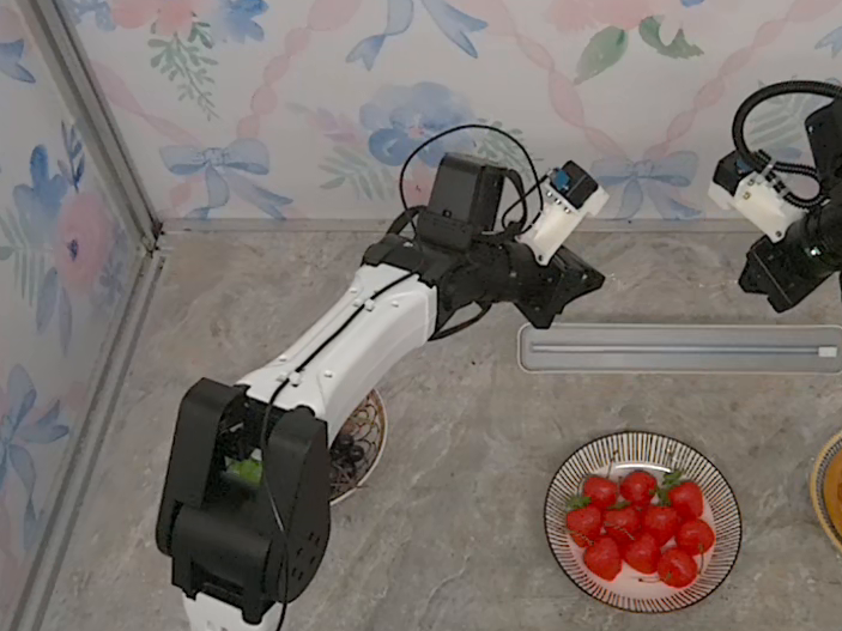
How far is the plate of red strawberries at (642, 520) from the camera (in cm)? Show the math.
Physical span ~ 20.2 cm
Edge pixels: (576, 586), (708, 454)
Apparent span = sqrt((708 - 576)**2 + (586 - 454)**2) = 187 px
Focal length ~ 890 px
Depth = focal length * physical span / apparent span = 890 * 20.2 / 187 = 96.1 cm
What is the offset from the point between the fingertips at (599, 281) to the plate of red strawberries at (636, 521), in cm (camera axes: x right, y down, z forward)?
3.9, 24.7, 0.7
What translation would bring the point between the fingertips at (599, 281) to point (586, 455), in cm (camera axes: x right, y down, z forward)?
-0.9, 18.7, 5.7
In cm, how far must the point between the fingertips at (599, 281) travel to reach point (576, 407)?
19.9
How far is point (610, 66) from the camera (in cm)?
108.0
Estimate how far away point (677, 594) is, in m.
0.89
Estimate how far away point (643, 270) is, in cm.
119.4
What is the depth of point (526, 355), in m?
0.96
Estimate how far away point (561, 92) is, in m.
1.11
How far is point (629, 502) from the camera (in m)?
0.94
